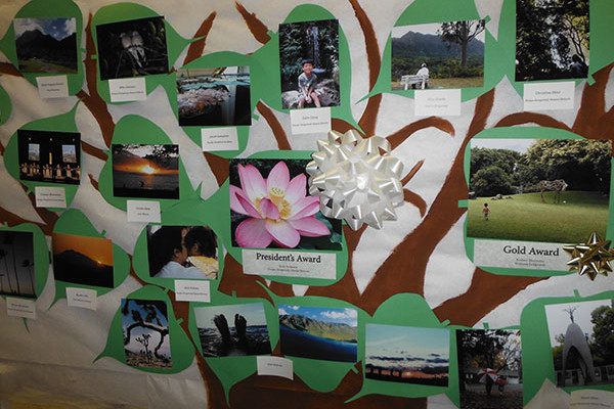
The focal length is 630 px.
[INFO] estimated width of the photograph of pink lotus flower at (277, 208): 28 cm
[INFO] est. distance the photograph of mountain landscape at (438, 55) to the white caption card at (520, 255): 42 cm
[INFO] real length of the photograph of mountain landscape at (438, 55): 18 cm
